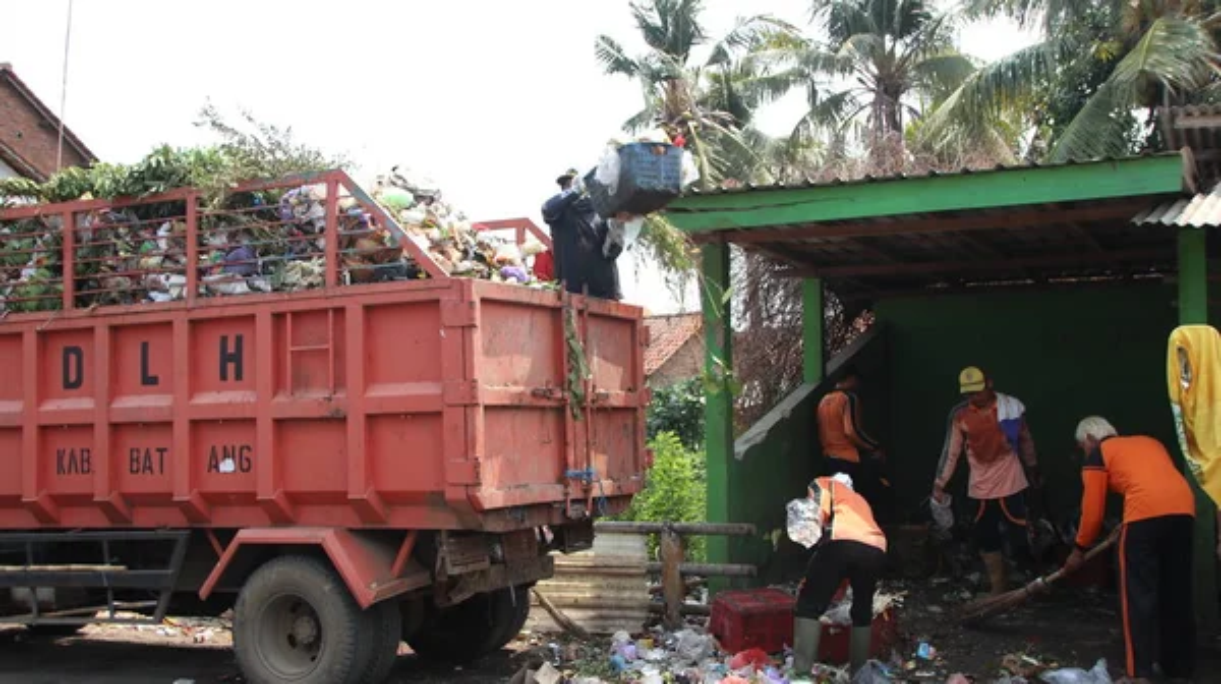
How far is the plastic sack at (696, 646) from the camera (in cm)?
709.4
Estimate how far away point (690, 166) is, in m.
6.984
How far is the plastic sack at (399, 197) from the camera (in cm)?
661.7
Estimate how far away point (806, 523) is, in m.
6.262
